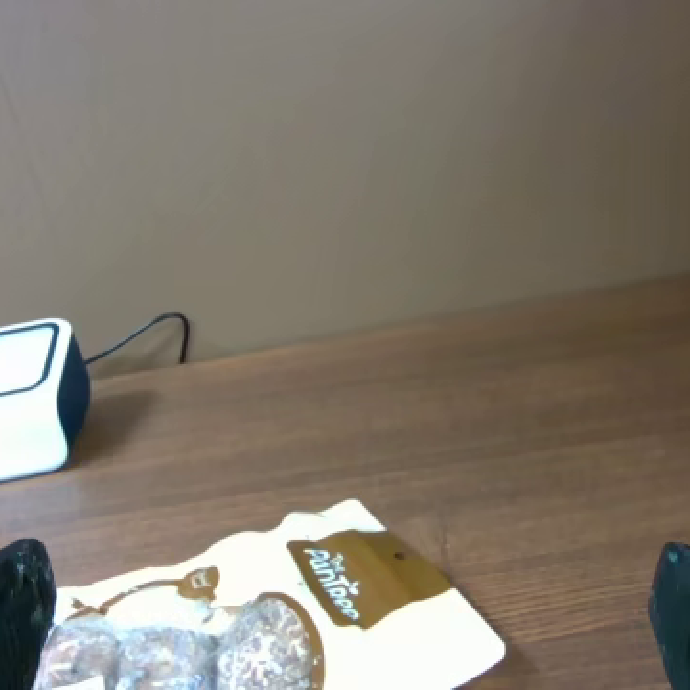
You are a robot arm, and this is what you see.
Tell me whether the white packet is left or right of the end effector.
Left
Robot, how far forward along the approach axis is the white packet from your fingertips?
142 mm
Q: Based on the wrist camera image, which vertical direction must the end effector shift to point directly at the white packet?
Down
